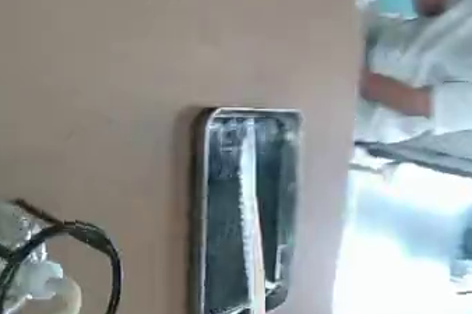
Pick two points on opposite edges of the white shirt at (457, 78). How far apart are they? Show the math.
Physical size ≈ 36.2 cm
Endpoints: (447, 6), (464, 129)
Size in pixels = √((464 - 447)² + (129 - 6)²) = 124 px
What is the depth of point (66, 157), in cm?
42.4
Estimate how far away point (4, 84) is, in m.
0.374
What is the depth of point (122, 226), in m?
0.486
